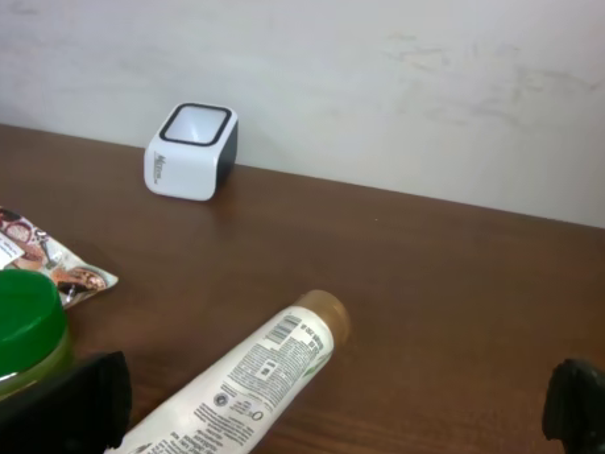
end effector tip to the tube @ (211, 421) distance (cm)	17.0
